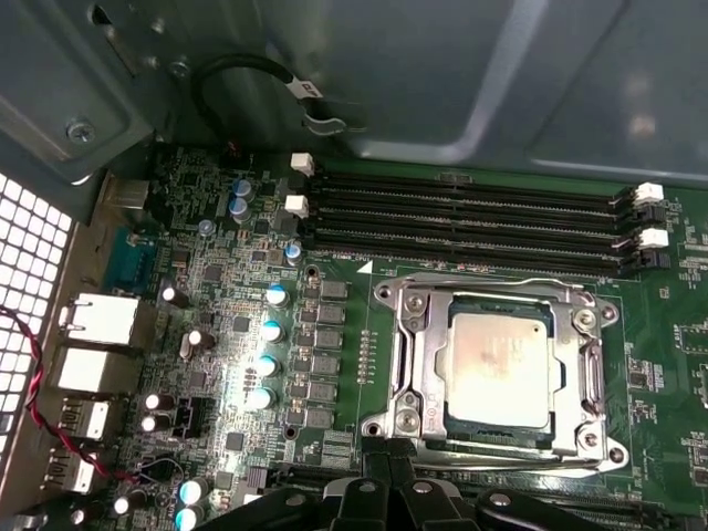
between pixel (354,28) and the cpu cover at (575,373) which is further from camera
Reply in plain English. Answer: The cpu cover at (575,373) is the more distant one.
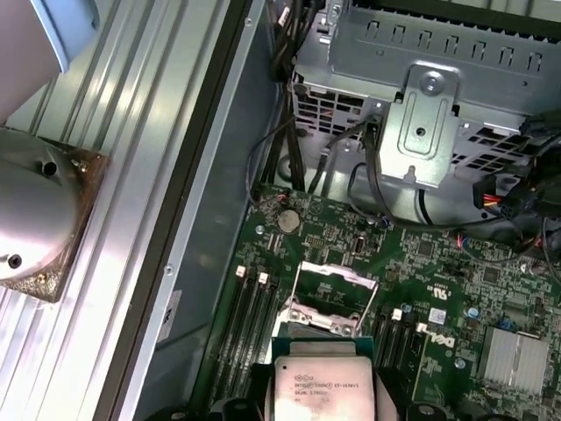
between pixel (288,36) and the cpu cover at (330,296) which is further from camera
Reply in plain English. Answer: The cpu cover at (330,296) is the more distant one.
